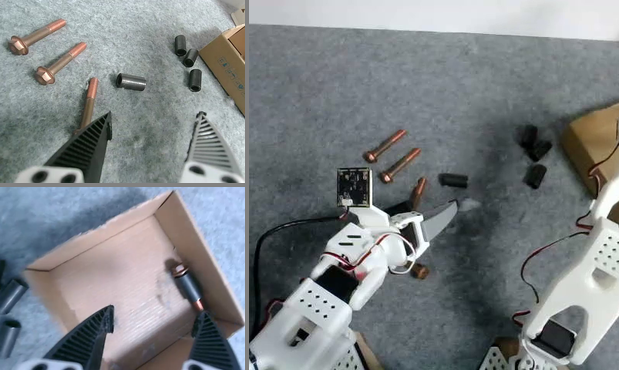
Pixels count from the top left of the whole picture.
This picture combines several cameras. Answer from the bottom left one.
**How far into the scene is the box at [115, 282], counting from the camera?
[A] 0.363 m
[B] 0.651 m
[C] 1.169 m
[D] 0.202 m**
D

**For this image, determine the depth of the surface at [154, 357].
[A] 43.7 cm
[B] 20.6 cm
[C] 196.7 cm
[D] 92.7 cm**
B

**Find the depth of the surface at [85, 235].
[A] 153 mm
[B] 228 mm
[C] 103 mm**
A

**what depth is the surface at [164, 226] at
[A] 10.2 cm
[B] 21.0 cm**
B

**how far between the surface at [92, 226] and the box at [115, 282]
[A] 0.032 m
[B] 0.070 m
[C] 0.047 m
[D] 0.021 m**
B

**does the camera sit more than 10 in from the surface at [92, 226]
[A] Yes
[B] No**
B

